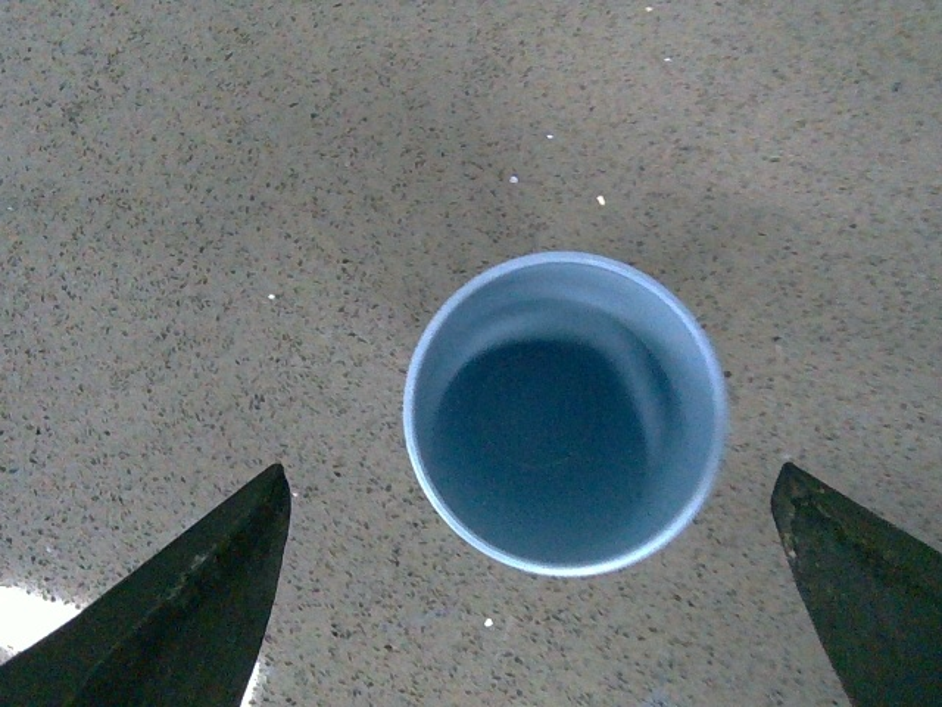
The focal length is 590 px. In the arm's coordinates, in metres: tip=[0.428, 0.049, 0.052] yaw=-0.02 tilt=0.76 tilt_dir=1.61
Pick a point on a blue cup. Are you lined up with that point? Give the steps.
Blue cup: pixel (564, 408)
Spot straight below the gripper: (504, 495)
Error right in the image ≈ 0.024 m
Error up in the image ≈ 0.035 m
Image right, in the arm's axes = (cos(yaw), sin(yaw)) = (cos(-0.02), sin(-0.02)) = (1.000, -0.020)
Image up, in the arm's axes = (-sin(yaw), cos(yaw)) = (0.020, 1.000)
Move = error right × image right + error up × image up = 0.024 × (1.000, -0.020) + 0.035 × (0.020, 1.000) = (0.025, 0.035) m
New position = tip + move = (0.428, 0.049) + (0.025, 0.035) = (0.453, 0.084) m
Distance to move = √(0.025² + 0.035²) = 0.043 m
Lined up (within 0.02 m)? 0.043 ≥ 0.02, so no
